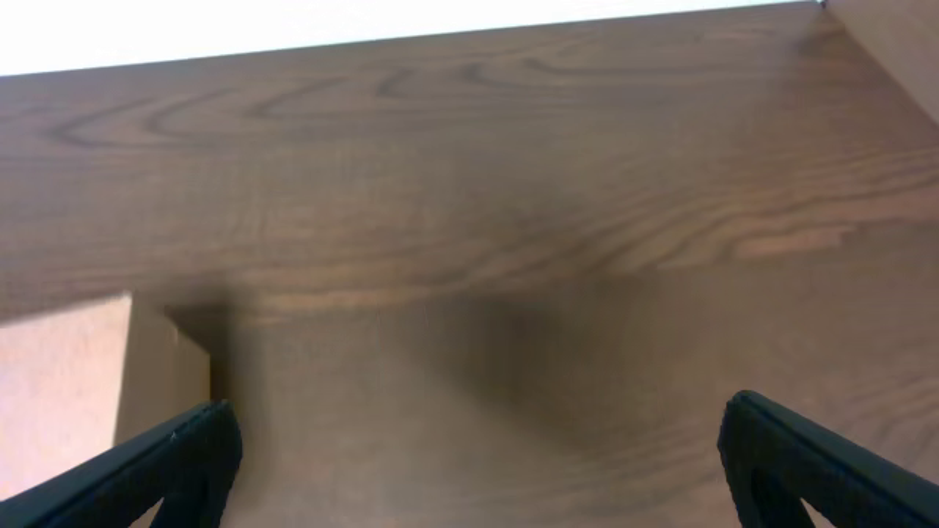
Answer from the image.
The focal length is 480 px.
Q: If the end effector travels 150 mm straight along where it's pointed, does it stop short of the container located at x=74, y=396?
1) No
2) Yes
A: 1
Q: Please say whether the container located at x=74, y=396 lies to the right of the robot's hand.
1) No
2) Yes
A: 1
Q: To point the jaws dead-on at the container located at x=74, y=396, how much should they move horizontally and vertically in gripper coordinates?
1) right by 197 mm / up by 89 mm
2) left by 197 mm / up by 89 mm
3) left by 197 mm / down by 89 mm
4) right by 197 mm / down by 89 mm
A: 3
